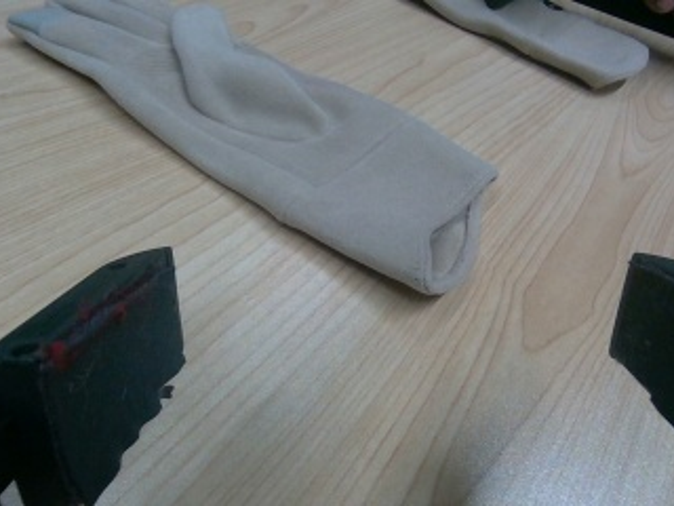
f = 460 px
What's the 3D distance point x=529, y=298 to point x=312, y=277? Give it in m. It comes to 0.076 m.
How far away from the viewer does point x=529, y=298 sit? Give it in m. It's about 0.156 m away.
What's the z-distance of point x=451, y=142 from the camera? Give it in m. I'd say 0.202 m.
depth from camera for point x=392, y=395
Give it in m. Around 0.127 m.
